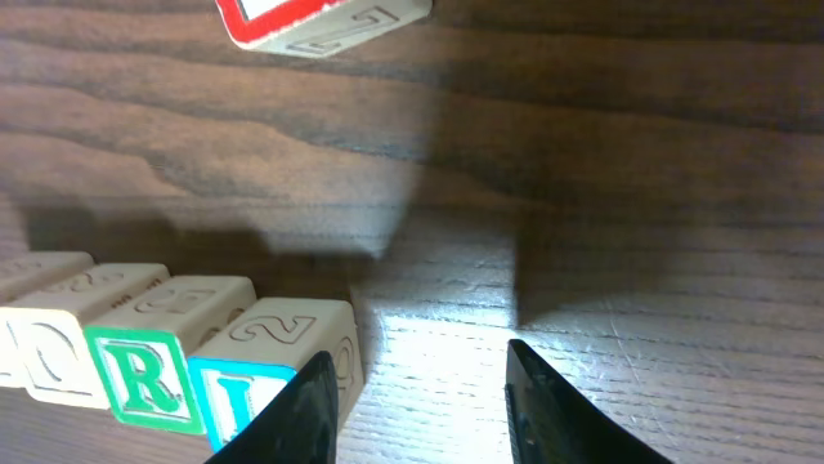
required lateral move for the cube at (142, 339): Left
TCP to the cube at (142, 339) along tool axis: 0.006 metres
